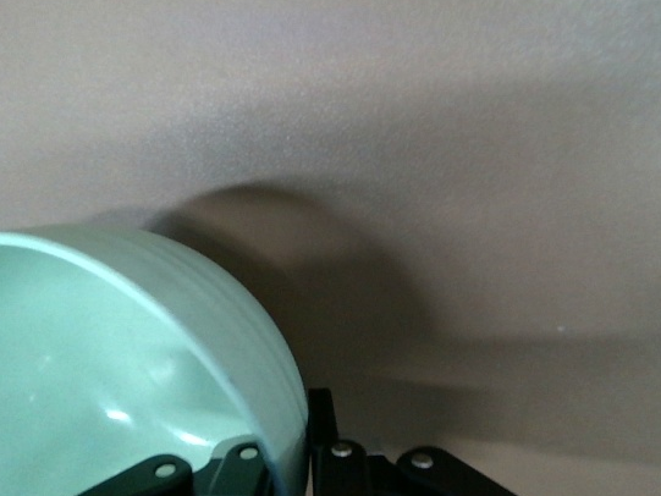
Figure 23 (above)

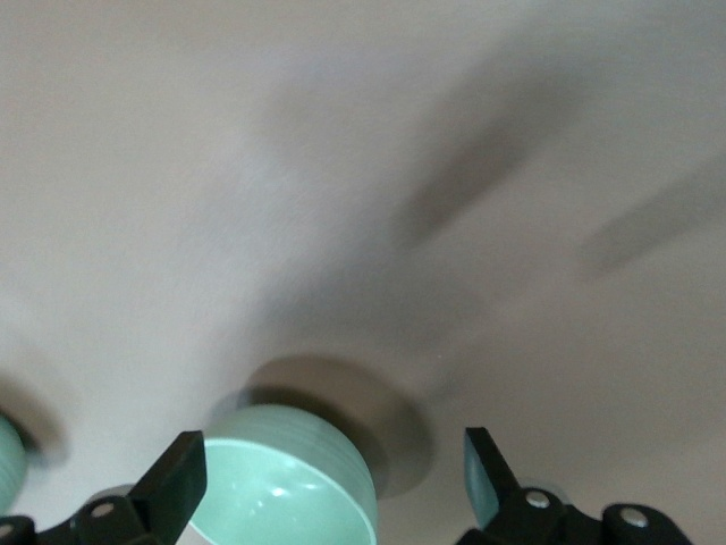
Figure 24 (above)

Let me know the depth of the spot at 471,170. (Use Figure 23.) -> Approximately 0.129 m.
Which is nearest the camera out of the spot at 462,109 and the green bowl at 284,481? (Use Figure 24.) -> I'd say the spot at 462,109.
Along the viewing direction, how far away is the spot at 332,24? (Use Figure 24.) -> About 0.177 m.
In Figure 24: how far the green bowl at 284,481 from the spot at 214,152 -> Around 0.222 m, point to point.
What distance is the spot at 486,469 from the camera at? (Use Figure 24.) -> I'd say 0.122 m.
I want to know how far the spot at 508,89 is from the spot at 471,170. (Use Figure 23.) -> About 0.023 m, straight-line.
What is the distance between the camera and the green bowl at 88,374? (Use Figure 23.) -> 0.171 m, roughly.
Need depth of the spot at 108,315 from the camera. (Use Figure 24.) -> 0.298 m from the camera.
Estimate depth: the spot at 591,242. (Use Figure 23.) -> The spot at 591,242 sits about 0.123 m away.
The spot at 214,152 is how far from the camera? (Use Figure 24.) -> Its depth is about 0.218 m.
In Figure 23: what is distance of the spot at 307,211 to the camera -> About 0.151 m from the camera.
